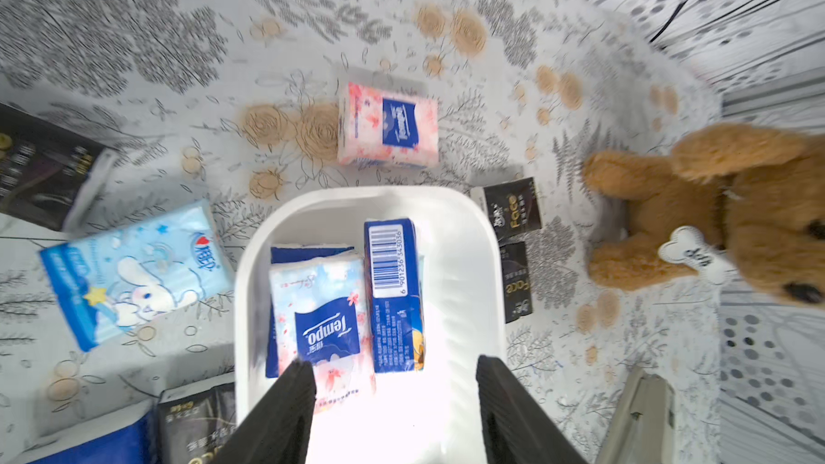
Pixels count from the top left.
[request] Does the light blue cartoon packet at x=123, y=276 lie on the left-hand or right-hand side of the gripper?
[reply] For the light blue cartoon packet at x=123, y=276, it's left.
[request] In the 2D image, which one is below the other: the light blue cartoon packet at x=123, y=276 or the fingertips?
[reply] In the 2D image, the fingertips are below the light blue cartoon packet at x=123, y=276.
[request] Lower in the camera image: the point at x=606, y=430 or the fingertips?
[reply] The point at x=606, y=430 is lower in the camera image.
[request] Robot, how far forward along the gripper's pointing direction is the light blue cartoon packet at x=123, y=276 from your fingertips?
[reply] Approx. 2.4 inches.
